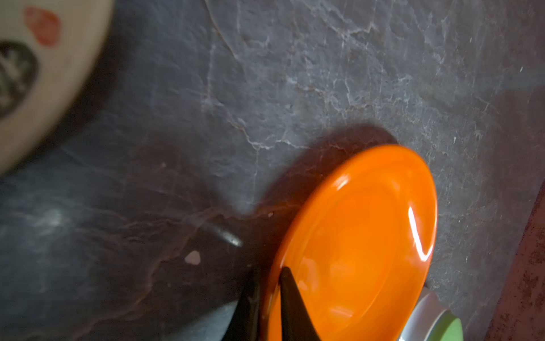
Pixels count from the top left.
[request] Need the farther of the point at x=270, y=108 and the point at x=454, y=194 from the camera.
[reply] the point at x=454, y=194
[request] Need the farther of the point at x=348, y=131 and the point at x=487, y=156 from the camera.
[reply] the point at x=487, y=156
[request] Need the farther of the point at x=337, y=121 and the point at x=270, y=16 from the camera.
[reply] the point at x=337, y=121
[request] What's the depth of the point at x=256, y=308 in this frame (inches)?
[reply] 2.8 inches
[request] What is the Euclidean distance between the point at x=487, y=156 and the point at x=270, y=16 (inches)?
[reply] 12.7 inches
